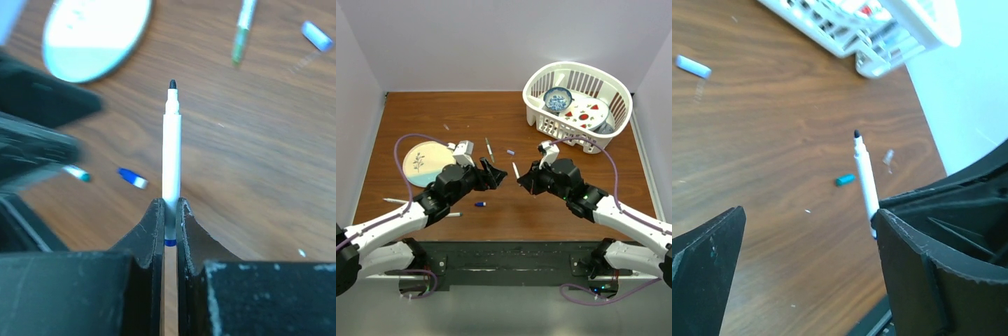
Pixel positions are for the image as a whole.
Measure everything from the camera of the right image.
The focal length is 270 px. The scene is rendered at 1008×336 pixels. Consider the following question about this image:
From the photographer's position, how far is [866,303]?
14.86 inches

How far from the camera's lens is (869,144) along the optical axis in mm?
483

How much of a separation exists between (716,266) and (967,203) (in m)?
0.147

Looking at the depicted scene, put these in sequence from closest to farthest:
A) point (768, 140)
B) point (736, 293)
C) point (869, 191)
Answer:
point (869, 191) → point (736, 293) → point (768, 140)

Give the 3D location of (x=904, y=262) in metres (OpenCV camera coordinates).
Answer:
(0.024, 0.036, 0.104)

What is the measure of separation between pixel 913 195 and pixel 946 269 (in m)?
0.123

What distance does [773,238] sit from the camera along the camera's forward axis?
0.305 metres

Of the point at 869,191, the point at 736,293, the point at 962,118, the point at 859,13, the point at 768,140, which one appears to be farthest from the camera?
the point at 962,118

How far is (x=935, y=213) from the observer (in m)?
0.185

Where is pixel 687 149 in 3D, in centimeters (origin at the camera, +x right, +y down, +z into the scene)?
(-15.4, -1.9, 26.4)

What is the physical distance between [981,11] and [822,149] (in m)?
0.498

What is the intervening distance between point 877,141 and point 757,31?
0.265 m

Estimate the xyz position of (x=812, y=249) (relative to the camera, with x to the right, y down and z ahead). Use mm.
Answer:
(-35, 102, 338)

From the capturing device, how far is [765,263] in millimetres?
290

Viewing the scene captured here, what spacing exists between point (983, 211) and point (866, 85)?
39.7cm

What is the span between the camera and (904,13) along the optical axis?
0.366 metres

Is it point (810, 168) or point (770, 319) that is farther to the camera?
point (810, 168)

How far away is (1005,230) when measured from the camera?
0.586ft

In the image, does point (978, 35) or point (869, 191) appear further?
point (978, 35)

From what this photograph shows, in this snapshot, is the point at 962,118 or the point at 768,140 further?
the point at 962,118

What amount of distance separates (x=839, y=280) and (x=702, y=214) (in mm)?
194

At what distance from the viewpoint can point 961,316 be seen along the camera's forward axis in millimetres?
68

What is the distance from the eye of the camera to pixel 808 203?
0.354 metres
